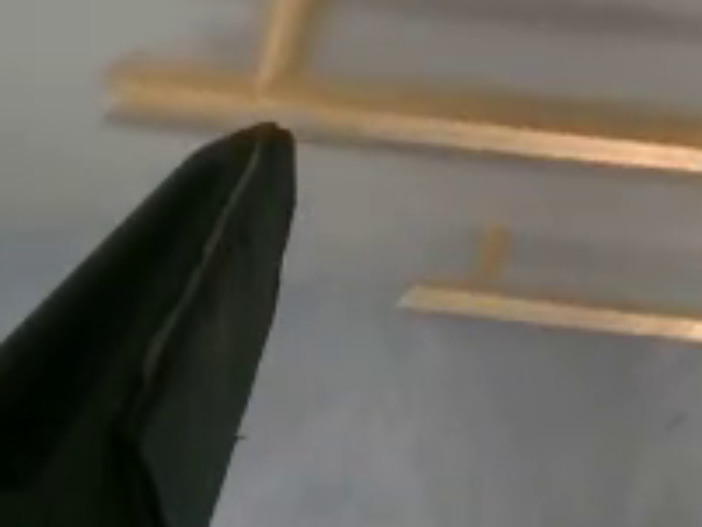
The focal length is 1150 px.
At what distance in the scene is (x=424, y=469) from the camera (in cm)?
59.2

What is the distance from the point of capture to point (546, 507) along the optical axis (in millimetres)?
571

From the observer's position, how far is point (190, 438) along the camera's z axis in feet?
0.382

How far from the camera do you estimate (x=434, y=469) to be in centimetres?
59.1

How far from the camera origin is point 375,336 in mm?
616

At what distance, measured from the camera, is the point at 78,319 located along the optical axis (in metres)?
0.109

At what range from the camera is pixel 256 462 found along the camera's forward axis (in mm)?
617

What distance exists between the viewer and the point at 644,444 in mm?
564

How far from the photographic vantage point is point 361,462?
60.1cm
